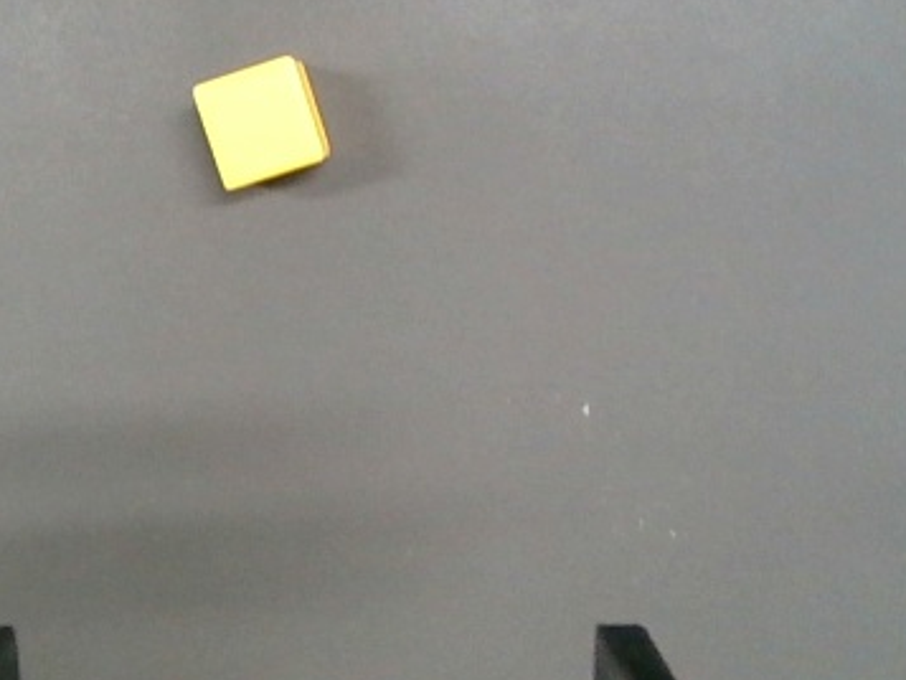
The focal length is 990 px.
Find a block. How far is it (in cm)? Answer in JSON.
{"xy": [257, 112], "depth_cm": 45.8}
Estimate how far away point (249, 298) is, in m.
0.523
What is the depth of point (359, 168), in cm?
50.9
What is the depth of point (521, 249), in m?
0.513
